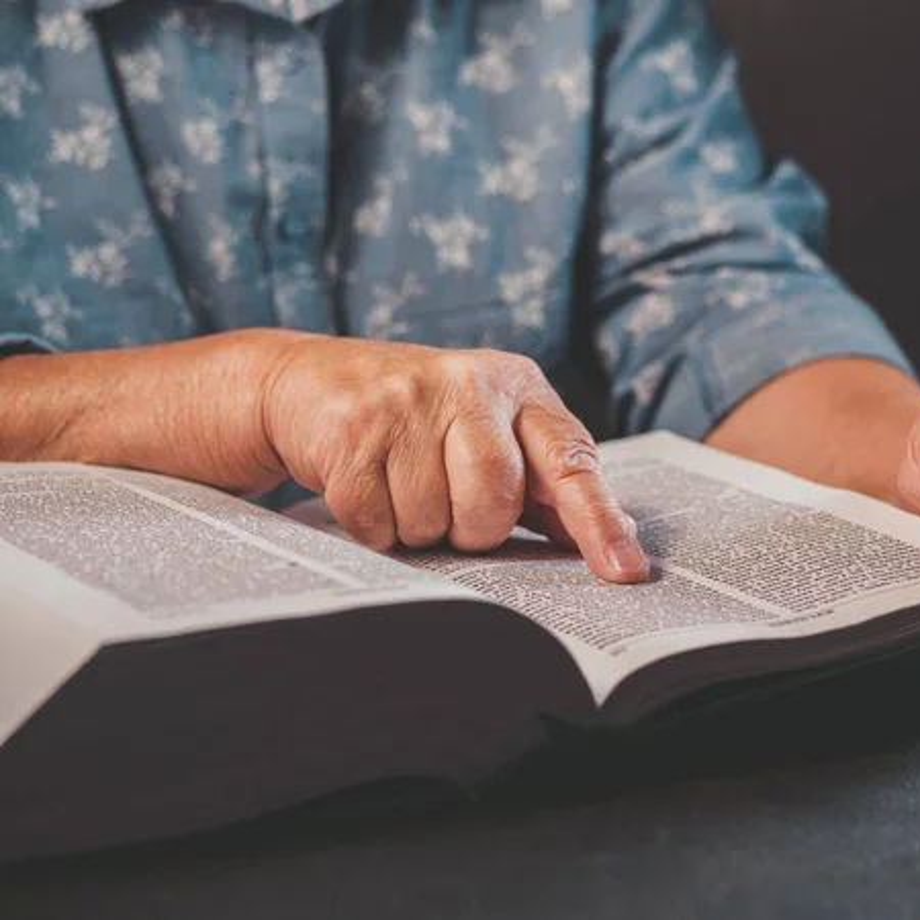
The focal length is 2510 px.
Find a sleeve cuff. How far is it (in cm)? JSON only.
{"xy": [771, 354], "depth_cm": 106.4}
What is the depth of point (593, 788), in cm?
75.0
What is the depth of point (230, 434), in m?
0.87
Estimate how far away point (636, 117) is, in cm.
116.3
